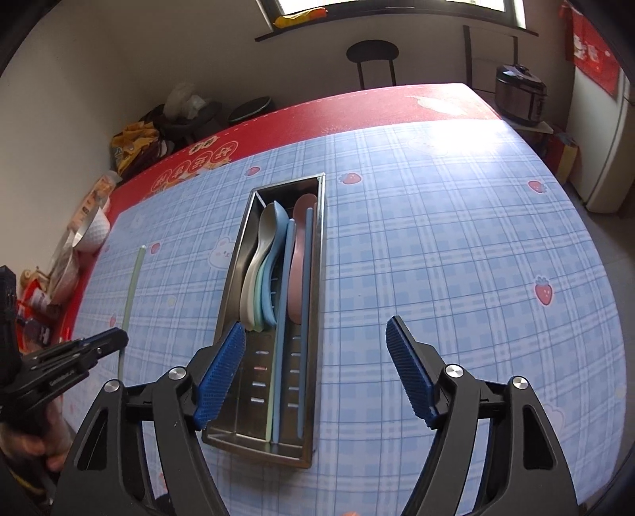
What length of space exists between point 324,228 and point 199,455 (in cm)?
21.4

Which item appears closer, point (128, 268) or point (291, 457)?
point (291, 457)

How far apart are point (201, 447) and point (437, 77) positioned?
1.56 m

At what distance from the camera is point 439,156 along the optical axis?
0.29 metres

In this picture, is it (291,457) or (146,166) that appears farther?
(146,166)

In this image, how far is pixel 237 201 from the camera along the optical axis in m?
0.36

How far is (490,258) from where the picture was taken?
19.7 cm

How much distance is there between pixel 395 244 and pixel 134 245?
49.2 centimetres

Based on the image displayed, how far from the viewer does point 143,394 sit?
0.06 meters

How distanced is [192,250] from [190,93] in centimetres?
105.1

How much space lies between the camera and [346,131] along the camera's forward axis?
37.7cm

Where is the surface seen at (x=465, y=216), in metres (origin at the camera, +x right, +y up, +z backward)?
(0.167, 0.052, -0.229)

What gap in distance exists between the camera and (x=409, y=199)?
10.34 inches

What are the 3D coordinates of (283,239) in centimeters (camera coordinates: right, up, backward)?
(-3.1, 2.6, -25.9)

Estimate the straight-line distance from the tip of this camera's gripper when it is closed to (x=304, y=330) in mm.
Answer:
78

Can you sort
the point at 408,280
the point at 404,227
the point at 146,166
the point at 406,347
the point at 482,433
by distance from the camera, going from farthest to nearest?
the point at 146,166 → the point at 404,227 → the point at 408,280 → the point at 482,433 → the point at 406,347

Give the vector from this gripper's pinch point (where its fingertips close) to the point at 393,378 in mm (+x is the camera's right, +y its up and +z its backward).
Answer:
(64, -56, -47)

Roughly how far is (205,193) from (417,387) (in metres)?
0.44

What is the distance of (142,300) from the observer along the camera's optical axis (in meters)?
0.32

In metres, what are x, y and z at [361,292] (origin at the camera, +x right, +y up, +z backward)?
(0.045, -0.027, -0.224)

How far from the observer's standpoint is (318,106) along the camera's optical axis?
0.47m

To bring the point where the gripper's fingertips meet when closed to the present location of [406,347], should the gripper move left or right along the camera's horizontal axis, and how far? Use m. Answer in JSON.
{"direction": "right", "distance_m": 0.035}

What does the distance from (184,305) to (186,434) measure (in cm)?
27.0

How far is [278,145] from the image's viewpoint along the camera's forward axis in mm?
415

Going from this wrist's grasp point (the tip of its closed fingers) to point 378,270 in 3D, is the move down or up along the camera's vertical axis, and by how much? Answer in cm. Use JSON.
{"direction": "up", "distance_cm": 3.0}

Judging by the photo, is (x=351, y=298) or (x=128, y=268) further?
(x=128, y=268)

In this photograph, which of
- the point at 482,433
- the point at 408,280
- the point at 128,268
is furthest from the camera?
the point at 128,268
